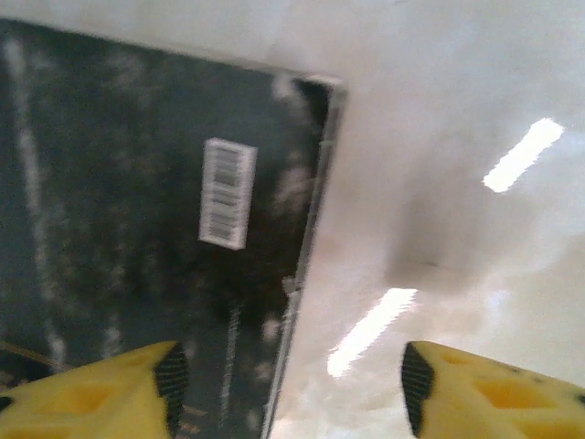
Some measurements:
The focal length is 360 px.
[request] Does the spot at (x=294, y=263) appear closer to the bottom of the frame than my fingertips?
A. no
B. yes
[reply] A
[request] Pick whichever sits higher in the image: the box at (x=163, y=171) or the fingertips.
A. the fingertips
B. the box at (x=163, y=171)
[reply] B
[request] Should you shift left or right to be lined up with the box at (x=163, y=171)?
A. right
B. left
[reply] B
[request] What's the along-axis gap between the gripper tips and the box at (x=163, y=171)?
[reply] 1.2 cm
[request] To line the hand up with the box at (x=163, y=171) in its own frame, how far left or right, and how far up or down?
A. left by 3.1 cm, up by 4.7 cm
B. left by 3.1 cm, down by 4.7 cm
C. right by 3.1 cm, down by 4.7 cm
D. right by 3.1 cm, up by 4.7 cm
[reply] A
